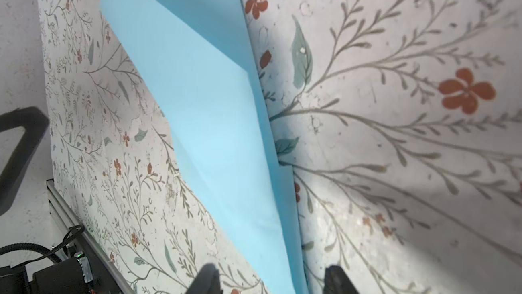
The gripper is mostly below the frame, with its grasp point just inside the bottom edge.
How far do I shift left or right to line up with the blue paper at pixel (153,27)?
71 millimeters to the left.
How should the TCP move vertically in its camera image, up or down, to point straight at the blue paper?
Up.
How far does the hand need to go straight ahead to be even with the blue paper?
110 millimeters.
